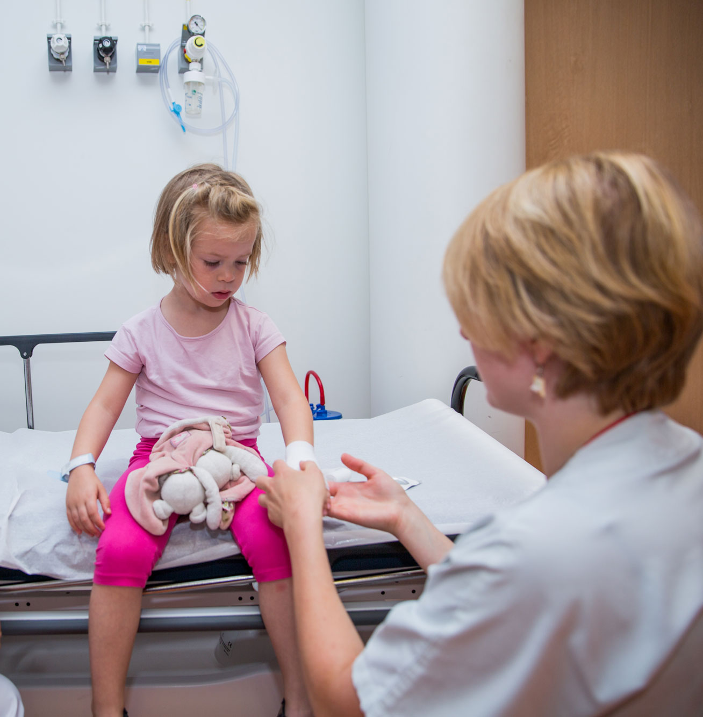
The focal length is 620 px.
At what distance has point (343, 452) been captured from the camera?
1.73m

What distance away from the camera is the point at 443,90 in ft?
7.05

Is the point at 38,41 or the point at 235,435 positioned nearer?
the point at 235,435

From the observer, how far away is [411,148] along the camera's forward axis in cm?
225

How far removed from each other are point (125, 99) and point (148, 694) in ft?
6.55

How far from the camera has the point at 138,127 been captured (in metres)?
2.33

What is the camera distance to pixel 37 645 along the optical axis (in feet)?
4.83

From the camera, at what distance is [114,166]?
2330mm

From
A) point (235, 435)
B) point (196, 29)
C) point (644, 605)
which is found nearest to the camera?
point (644, 605)

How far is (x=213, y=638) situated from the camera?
1523 mm

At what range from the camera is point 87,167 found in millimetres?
2311

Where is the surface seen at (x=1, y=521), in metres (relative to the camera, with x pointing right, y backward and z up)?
(-0.68, -1.21, -0.32)

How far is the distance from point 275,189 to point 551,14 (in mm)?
1312

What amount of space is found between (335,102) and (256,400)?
153cm

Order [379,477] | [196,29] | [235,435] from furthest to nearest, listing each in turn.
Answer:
[196,29], [235,435], [379,477]

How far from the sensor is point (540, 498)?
1.87 feet

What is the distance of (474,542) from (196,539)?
749mm

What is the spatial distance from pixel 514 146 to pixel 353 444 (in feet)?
4.09

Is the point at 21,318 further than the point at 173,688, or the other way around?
the point at 21,318

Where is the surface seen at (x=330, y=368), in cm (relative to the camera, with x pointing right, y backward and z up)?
(-9, -267, -4)

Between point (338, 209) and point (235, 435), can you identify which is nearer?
point (235, 435)

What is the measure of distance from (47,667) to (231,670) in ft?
1.57

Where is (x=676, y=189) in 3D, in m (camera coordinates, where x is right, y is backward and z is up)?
(0.32, -0.60, 0.16)
